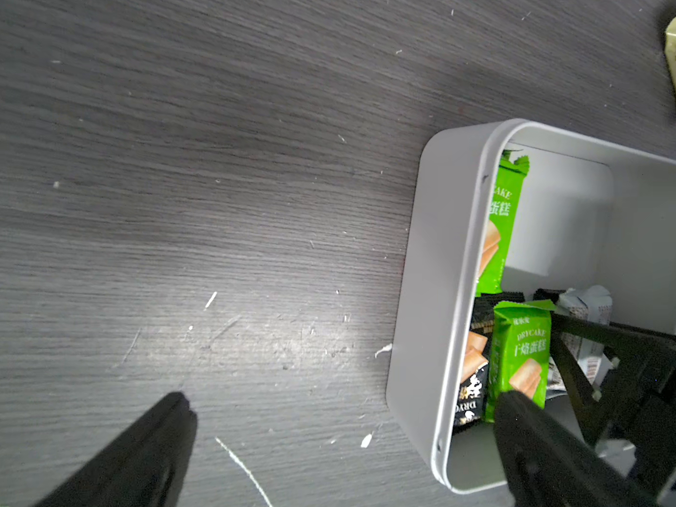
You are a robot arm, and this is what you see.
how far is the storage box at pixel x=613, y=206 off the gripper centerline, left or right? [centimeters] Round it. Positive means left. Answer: -22
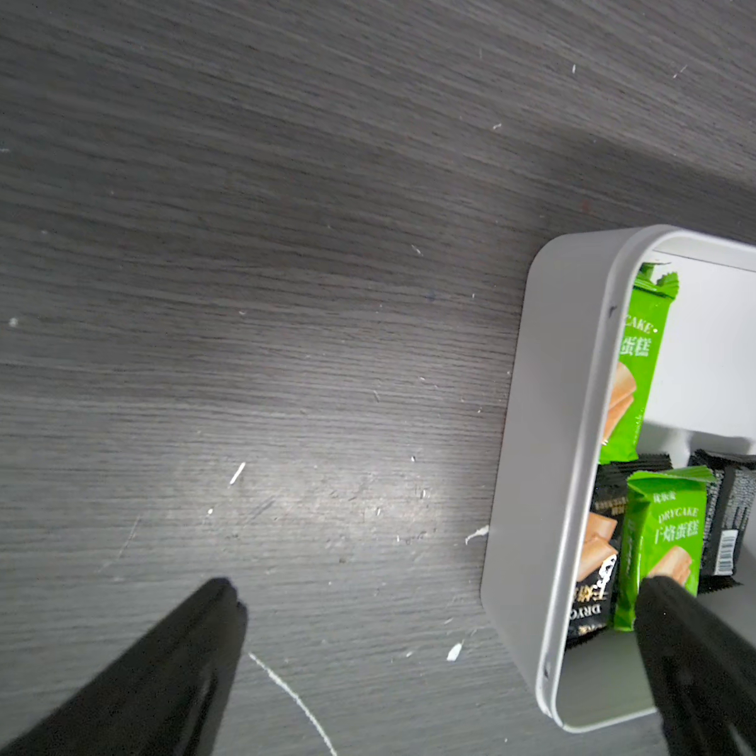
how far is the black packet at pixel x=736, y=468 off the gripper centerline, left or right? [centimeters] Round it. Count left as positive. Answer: -17
